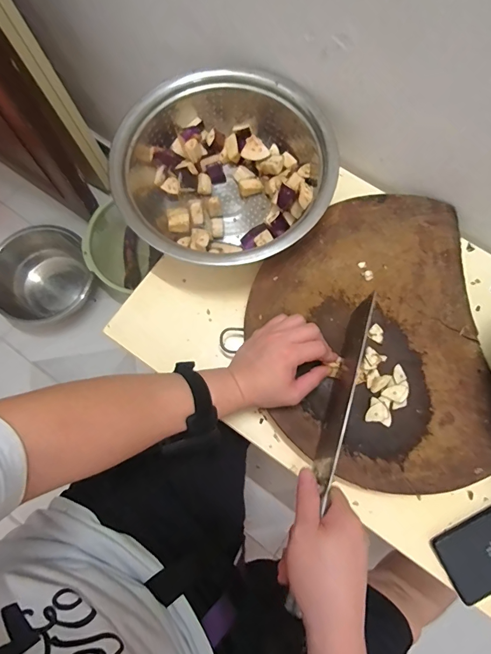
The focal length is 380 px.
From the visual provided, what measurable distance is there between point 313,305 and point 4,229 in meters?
1.036

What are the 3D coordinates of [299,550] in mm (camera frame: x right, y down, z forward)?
(43, 181, 307)

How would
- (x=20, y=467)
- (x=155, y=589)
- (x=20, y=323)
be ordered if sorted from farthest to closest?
(x=20, y=323), (x=155, y=589), (x=20, y=467)

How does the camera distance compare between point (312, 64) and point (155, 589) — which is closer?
point (155, 589)

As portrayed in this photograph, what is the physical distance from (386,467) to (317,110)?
452 millimetres

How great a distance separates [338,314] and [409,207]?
0.183 metres

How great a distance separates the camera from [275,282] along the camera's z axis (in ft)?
1.618

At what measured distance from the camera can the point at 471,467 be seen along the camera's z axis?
0.437 meters

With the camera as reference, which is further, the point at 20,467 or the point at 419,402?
the point at 419,402

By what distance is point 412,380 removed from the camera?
0.457 m

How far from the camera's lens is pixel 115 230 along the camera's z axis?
1.048 meters

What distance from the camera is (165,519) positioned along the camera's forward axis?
452 millimetres

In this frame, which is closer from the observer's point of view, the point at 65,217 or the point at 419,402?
the point at 419,402

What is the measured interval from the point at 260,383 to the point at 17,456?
0.749ft

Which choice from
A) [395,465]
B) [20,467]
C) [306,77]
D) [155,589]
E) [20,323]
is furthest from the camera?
[20,323]

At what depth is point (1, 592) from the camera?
0.279 metres

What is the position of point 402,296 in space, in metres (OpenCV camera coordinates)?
(0.204, -0.040, 0.490)

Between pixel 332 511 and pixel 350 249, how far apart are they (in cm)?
32.3

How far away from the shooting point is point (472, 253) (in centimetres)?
53.9

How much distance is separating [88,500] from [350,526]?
30.0cm

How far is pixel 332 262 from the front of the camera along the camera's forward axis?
500 mm

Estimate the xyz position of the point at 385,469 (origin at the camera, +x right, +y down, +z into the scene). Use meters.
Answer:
(0.162, 0.165, 0.438)

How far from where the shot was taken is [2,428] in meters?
0.265
